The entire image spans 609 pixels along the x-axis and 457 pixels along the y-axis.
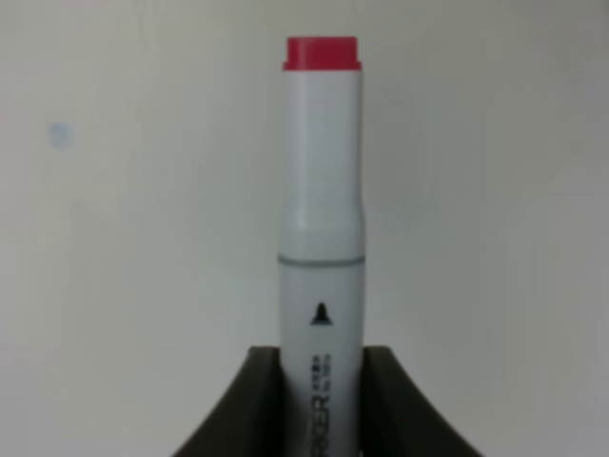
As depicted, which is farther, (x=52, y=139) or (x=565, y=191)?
(x=565, y=191)

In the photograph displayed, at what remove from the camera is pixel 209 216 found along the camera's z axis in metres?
0.195

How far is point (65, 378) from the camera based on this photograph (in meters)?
0.204

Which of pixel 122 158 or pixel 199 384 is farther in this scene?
pixel 199 384

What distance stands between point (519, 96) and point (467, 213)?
4.3 centimetres

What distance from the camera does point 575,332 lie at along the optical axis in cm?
22.6

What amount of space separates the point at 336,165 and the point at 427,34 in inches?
4.49

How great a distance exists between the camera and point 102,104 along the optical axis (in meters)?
0.181

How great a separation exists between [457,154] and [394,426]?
0.129 m

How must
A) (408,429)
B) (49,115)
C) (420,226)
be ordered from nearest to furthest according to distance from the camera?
(408,429) → (49,115) → (420,226)

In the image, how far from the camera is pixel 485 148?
0.200m

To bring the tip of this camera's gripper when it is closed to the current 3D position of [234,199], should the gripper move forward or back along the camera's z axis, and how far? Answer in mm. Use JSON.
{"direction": "forward", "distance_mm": 75}

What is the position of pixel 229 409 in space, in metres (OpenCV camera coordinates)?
(-0.011, 0.027, 0.089)

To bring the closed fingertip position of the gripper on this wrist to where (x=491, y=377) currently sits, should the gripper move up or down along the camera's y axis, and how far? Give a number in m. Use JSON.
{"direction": "down", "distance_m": 0.026}

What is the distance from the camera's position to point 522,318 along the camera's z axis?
0.221 m

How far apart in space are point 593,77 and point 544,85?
0.057 feet

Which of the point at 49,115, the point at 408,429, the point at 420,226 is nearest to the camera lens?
the point at 408,429

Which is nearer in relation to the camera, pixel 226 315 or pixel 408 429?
pixel 408 429

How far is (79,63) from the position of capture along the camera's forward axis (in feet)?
0.582

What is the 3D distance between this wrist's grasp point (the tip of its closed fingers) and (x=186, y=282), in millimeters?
94

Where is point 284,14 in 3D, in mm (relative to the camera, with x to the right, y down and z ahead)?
(-6, -68, 180)

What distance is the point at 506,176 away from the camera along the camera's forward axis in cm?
20.4

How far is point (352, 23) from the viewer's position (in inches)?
7.22

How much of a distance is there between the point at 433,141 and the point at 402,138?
0.011 m

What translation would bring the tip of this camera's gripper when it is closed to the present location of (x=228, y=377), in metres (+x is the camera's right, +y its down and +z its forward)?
(-0.033, 0.023, 0.092)

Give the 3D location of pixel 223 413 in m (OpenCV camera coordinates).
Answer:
(-0.012, 0.027, 0.088)

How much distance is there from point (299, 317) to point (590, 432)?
19.8 centimetres
